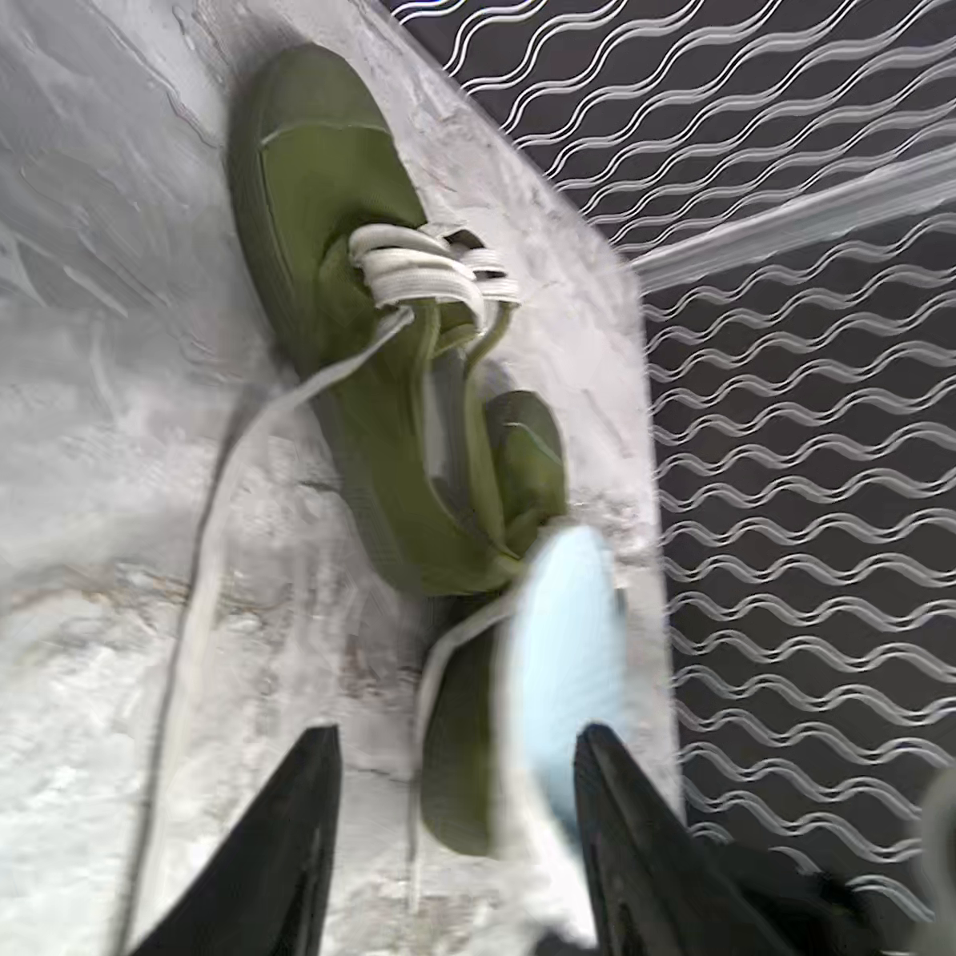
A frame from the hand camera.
the green shoe at pixel 449,498 depth estimate: 27.4 cm
